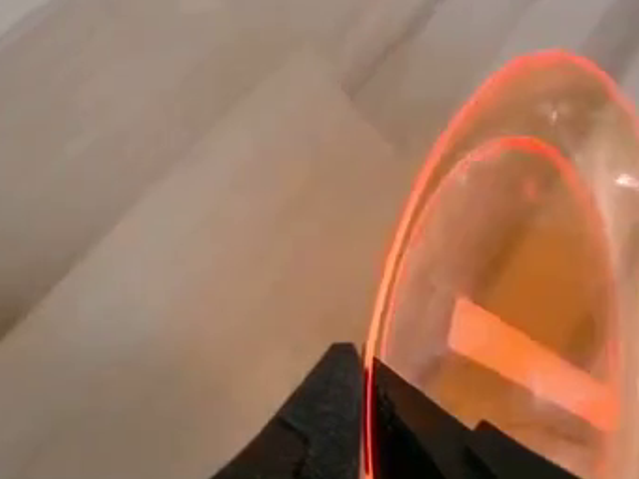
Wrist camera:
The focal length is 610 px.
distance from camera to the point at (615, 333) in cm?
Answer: 19.4
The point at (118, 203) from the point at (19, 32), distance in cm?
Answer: 4.5
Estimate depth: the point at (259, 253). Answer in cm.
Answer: 15.8
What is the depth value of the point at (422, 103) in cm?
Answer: 19.2
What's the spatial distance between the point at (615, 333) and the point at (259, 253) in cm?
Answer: 11.8
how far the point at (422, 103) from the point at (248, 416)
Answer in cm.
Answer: 10.8
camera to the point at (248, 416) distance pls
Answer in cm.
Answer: 14.9
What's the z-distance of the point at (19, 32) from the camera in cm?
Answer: 13.8
